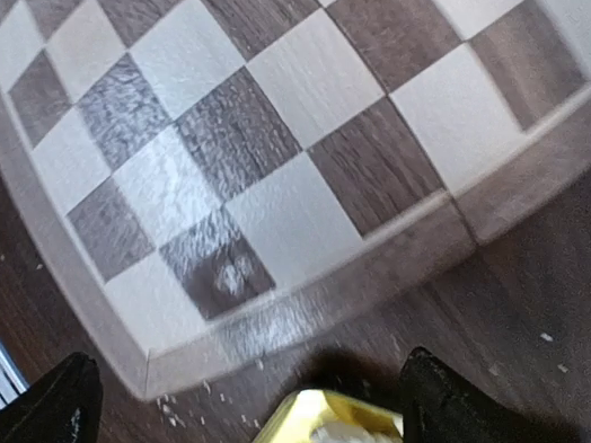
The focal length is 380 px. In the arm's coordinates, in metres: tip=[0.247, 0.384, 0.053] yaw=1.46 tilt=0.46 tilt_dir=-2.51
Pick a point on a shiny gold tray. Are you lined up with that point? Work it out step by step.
Shiny gold tray: at (302, 412)
Spot straight below the gripper: (270, 338)
Error right in the picture ~ 0.011 m
Error up in the picture ~ -0.032 m
Picture right, in the arm's axes = (cos(yaw), sin(yaw)) = (cos(1.46), sin(1.46)) = (0.111, 0.994)
Picture up, in the arm's axes = (-sin(yaw), cos(yaw)) = (-0.994, 0.111)
Move = error right * picture right + error up * picture up = 0.011 * (0.111, 0.994) + (-0.032) * (-0.994, 0.111) = (0.033, 0.007) m
Target = tip + move = (0.247, 0.384) + (0.033, 0.007) = (0.280, 0.391) m
Distance to move = sqrt(0.033**2 + 0.007**2) = 0.034 m
Lined up (within 0.02 m)? 0.034 >= 0.02, so no
